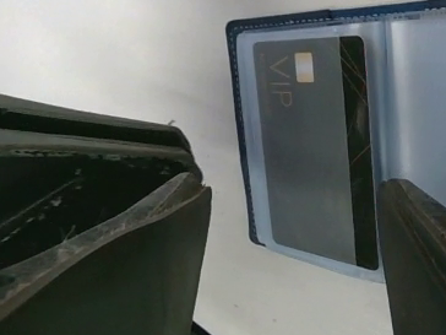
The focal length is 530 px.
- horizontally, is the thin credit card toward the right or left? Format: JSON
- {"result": "right"}
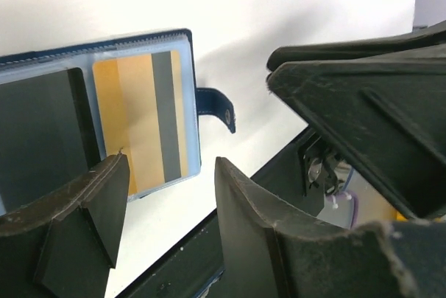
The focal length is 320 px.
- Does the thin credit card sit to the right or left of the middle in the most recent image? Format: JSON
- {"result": "left"}
